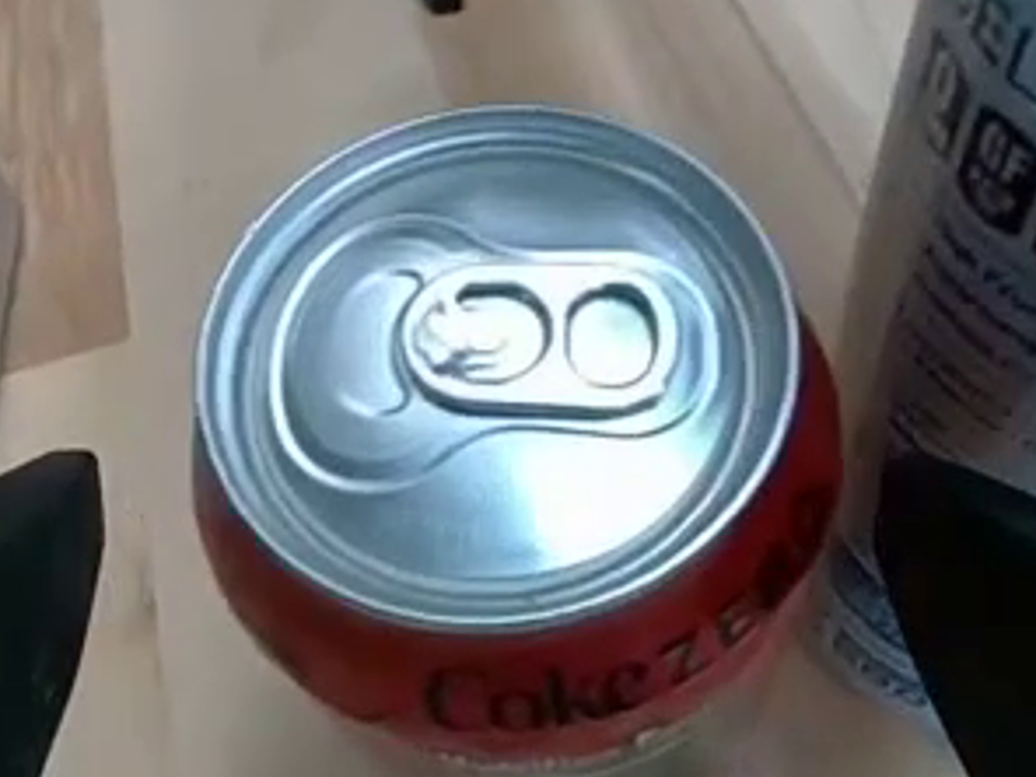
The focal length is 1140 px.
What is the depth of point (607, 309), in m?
0.101
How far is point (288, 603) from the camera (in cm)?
9.7
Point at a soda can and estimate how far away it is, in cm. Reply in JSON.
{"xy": [519, 432], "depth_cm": 9.7}
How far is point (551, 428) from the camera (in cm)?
9.7
